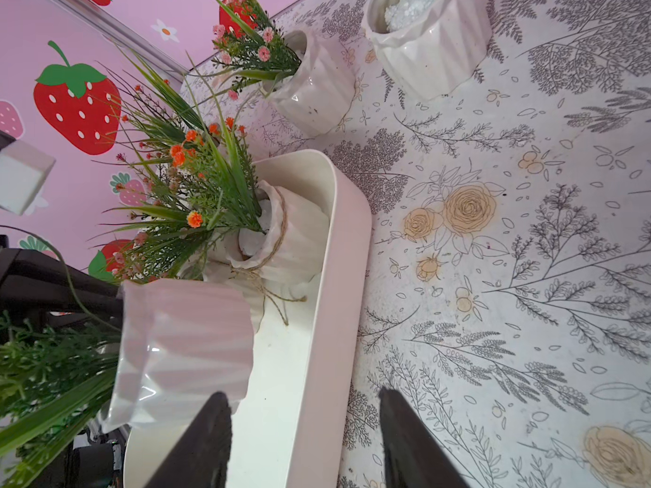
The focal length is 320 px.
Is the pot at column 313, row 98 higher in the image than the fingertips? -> Yes
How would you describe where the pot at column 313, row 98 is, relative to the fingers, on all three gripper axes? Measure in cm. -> 0.8 centimeters right, 5.6 centimeters up, 31.3 centimeters forward
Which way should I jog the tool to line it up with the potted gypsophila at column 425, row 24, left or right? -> Right
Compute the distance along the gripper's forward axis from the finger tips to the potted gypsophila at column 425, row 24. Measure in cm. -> 22.3 centimeters
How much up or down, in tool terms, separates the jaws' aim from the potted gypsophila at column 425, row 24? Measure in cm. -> 11.4 centimeters up
